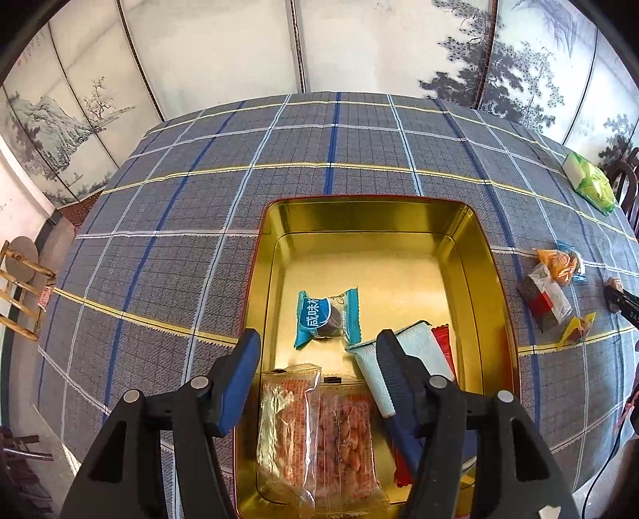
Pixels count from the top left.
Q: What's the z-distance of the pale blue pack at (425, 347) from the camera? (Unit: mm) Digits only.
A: 143
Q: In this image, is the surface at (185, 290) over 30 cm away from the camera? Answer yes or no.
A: no
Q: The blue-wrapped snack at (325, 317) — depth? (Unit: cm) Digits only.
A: 16.1
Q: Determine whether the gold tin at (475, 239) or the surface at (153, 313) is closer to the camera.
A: gold tin at (475, 239)
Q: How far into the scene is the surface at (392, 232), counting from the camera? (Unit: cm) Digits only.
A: 22.2
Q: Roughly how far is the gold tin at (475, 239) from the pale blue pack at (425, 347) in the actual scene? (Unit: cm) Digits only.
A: 10.0
